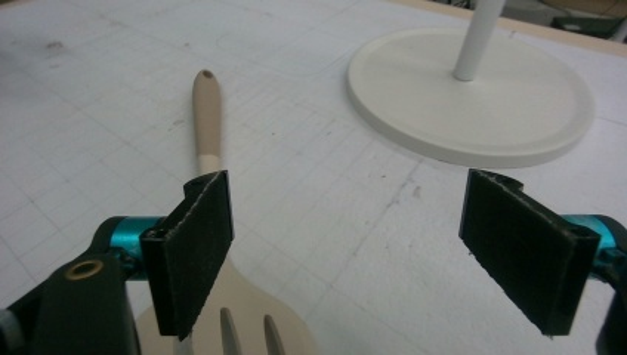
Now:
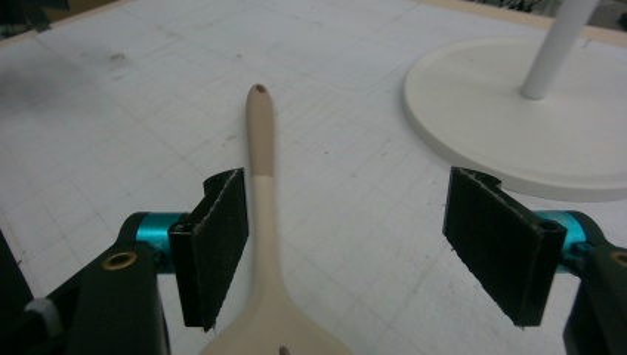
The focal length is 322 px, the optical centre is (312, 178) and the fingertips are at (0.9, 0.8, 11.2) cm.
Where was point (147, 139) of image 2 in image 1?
[88, 126]
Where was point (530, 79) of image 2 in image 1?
[459, 63]
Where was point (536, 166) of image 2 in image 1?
[466, 138]
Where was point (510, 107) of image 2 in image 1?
[445, 88]
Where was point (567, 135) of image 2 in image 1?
[493, 111]
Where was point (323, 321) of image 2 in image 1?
[267, 287]
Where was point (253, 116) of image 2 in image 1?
[200, 101]
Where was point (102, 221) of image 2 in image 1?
[37, 208]
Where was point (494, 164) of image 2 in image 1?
[431, 139]
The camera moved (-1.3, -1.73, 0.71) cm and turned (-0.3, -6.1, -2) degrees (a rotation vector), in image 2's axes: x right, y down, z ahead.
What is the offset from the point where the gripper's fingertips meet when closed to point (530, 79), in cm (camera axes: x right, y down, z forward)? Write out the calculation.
Match in image 1: (459, 63)
Lens distortion: small
Corrected for the turn = (459, 63) rotated by (0.3, 6.1, 2) degrees = (507, 60)
Parallax in x = 507 - 530 = -23 px
Pixels from centre = 507 - 312 = 195 px
Depth = (focal length * move right - pixels from centre * move ahead) / parallax = (322 * (-1.3) - 195 * 0.71) / (-23) = (-418.6 - 138.45) / (-23) = -557.05 / (-23) = 24.2 cm
Right of the camera ≈ 16.6 cm
Down from the camera ≈ -7.6 cm
From the fingertips = (right, down, depth) - fingertips = (16.6, -7.6, 24.2) - (0.9, 0.8, 11.2) = (15.7, -8.4, 13.0) cm
Between the fingers? no
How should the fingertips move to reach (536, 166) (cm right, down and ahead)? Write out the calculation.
Match in image 1: (466, 138)
Lens distortion: small
Corrected for the turn = (466, 138) rotated by (0.3, 6.1, 2) degrees = (512, 140)
Parallax in y = 140 - 166 = -26 px
Pixels from centre = 140 - 178 = -38 px
Depth = (focal length * move down - pixels from centre * move ahead) / parallax = (322 * (-1.73) - (-38) * 0.71) / (-26) = (-557.06 - (-26.98)) / (-26) = -530.08 / (-26) = 20.4 cm
Right of the camera = (x - centre x) * depth / focal length = (536 - 312) * 20.4 / 322 = 14.2 cm
Down from the camera = (y - centre y) * depth / focal length = (166 - 178) * 20.4 / 322 = -0.8 cm
From the fingertips = (right, down, depth) - fingertips = (14.2, -0.8, 20.4) - (0.9, 0.8, 11.2) = (13.3, -1.6, 9.2) cm
Between the fingers? no
